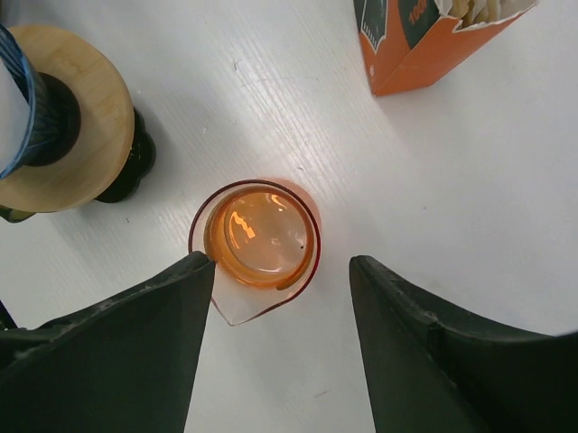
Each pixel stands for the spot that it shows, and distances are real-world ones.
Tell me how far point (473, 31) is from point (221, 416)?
36.0 centimetres

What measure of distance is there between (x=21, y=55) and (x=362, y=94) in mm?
245

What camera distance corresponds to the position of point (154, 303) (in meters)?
0.087

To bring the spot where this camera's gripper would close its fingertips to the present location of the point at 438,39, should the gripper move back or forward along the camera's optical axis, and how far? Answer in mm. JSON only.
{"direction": "forward", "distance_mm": 56}

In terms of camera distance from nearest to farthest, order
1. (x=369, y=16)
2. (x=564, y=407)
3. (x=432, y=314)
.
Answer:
(x=564, y=407) < (x=432, y=314) < (x=369, y=16)

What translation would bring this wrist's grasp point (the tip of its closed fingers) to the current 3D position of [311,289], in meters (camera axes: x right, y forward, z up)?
(0.025, 0.172, -0.050)

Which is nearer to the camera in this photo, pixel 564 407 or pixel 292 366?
pixel 564 407

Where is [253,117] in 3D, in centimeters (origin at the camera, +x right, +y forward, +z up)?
(-3.0, 31.7, 8.6)

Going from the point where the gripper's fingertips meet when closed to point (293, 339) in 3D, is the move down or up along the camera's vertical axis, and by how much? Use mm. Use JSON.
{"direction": "down", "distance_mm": 97}

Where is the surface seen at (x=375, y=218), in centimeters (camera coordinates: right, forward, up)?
(7.9, 31.8, -0.4)

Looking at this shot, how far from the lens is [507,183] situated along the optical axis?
31.4cm

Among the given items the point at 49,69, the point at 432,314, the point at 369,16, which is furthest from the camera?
the point at 369,16

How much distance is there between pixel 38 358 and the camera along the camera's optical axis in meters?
0.046

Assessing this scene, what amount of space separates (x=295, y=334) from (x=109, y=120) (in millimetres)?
231

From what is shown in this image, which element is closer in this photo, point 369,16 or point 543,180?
point 369,16

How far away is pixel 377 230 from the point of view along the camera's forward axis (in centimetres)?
31.8

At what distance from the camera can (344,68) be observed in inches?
12.32

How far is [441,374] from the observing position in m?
0.064

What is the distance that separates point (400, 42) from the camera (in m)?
0.229

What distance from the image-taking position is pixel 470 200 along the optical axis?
31.5cm

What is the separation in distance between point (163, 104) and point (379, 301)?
0.929 ft

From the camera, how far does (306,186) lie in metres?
0.318

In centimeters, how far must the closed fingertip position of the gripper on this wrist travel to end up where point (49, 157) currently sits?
17.5

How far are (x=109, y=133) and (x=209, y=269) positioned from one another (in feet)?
0.457

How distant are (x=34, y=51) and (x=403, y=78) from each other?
0.834 ft

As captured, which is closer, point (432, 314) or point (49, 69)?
point (432, 314)

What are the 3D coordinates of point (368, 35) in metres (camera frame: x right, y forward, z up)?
(0.067, 0.290, 0.147)
